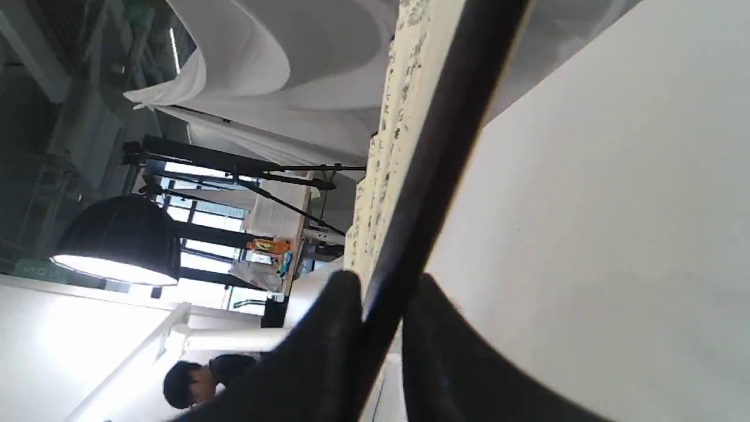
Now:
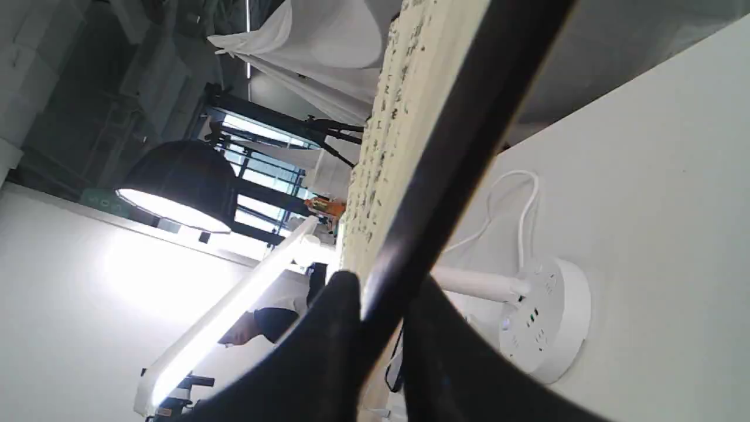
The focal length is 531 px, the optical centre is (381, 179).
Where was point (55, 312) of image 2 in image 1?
out of view
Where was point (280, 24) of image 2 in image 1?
[196, 72]
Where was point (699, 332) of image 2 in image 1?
[541, 376]
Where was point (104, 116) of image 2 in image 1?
[34, 180]
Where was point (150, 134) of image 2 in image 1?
[87, 191]
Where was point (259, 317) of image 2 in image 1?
[215, 367]
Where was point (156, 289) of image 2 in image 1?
[105, 355]
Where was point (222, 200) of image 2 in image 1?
[164, 252]
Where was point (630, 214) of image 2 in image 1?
[490, 255]
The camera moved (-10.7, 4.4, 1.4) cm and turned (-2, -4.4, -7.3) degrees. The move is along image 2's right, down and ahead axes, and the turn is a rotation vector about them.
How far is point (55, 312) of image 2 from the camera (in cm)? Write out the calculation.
Same point in image 1: out of view, so can't triangulate
Estimated depth ≈ 315.5 cm
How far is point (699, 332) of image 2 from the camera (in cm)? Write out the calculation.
Same point in image 1: (541, 376)
Lens distortion: small
Corrected for the turn = (541, 376) rotated by (2, 4.4, 7.3) degrees = (558, 381)
Disparity in x = 558 − 699 = -141 px
Pixels from centre = 558 − 381 = 177 px
Depth = (focal length × move right − pixels from centre × move ahead) / disparity = (531 × (-10.7) − 177 × 1.4) / (-141) = (-5681.7 − 247.8) / (-141) = -5929.5 / (-141) = 42.1 cm
